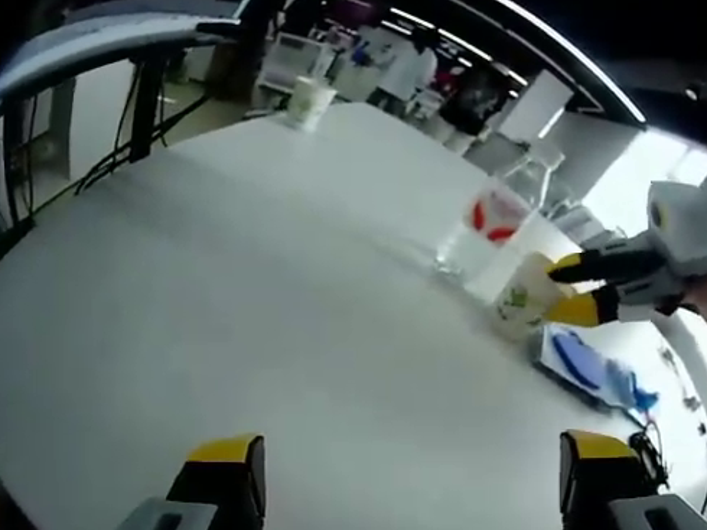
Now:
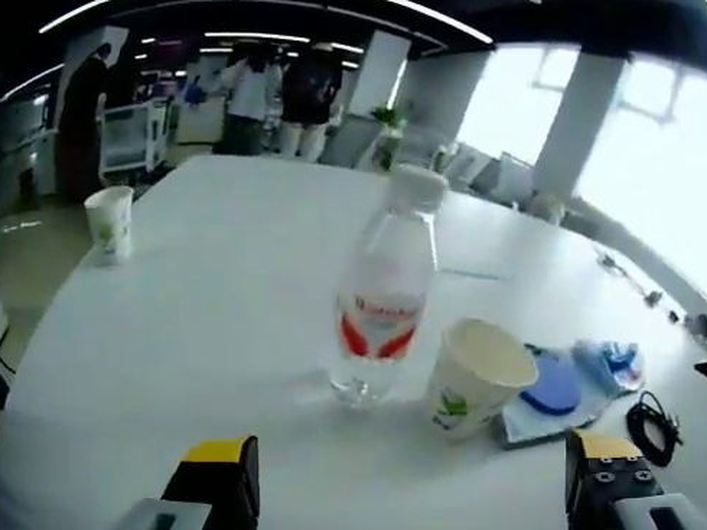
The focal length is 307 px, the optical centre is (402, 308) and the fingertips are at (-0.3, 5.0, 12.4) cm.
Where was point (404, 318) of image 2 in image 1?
[515, 217]
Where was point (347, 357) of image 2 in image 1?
[467, 227]
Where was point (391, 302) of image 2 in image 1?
[512, 203]
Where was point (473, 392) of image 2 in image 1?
[537, 286]
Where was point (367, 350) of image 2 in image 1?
[483, 225]
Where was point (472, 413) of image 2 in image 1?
[528, 308]
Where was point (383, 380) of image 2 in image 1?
[472, 270]
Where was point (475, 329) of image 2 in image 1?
[549, 265]
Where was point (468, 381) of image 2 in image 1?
[535, 278]
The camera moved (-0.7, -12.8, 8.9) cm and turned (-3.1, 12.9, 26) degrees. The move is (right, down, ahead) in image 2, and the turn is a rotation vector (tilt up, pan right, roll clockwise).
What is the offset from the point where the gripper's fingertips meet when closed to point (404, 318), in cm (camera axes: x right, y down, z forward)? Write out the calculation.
In image 1: (515, 217)
Lens distortion: too large to triangulate
Depth by eye ~ 17.8 cm
Right of the camera = (x - centre x) * depth / focal length = (404 - 402) * 17.8 / 307 = 0.1 cm
Down from the camera = (y - centre y) * depth / focal length = (318 - 308) * 17.8 / 307 = 0.6 cm
Offset = (right, down, depth) - fingertips = (0.1, 0.6, 17.8) - (-0.3, 5.0, 12.4) = (0.4, -4.4, 5.4) cm
Between the fingers? no
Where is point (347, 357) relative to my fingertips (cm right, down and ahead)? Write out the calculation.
In image 1: (467, 227)
Lens distortion: small
Corrected for the turn = (467, 227) rotated by (3.1, -12.9, -26) degrees = (354, 205)
Parallax in y = 205 - 357 = -152 px
Pixels from centre = 205 - 308 = -103 px
Depth = (focal length * move down - pixels from centre * move ahead) / parallax = (307 * (-12.8) - (-103) * 8.9) / (-152) = (-3929.6 - (-916.7)) / (-152) = -3012.9 / (-152) = 19.8 cm
Right of the camera ~ -3.7 cm
Down from the camera ~ 3.2 cm
Offset = (right, down, depth) - fingertips = (-3.7, 3.2, 19.8) - (-0.3, 5.0, 12.4) = (-3.4, -1.8, 7.4) cm
Between the fingers? no
